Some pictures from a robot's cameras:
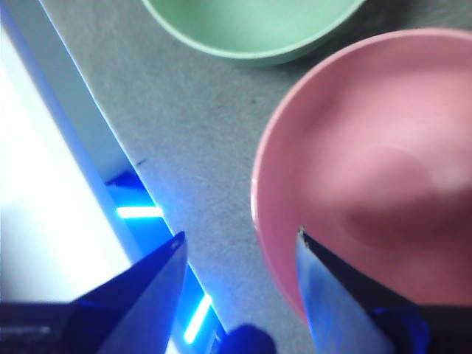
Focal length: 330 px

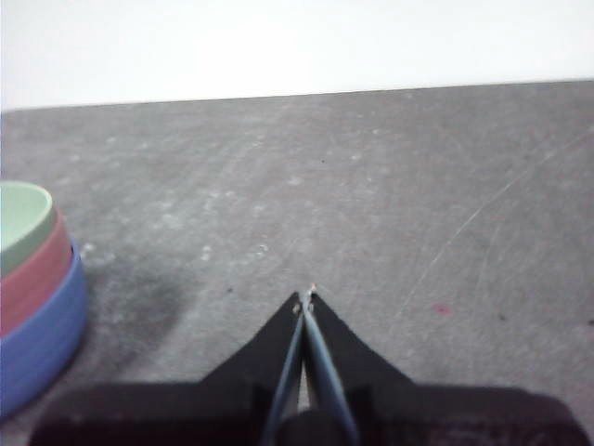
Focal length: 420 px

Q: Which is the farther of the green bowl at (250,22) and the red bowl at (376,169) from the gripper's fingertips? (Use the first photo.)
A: The green bowl
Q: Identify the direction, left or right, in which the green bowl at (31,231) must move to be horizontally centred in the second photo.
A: Right
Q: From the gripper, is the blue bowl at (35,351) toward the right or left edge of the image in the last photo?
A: Left
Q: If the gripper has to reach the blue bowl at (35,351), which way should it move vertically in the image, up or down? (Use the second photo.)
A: Down
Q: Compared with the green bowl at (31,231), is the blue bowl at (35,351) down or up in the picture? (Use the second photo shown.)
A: Down
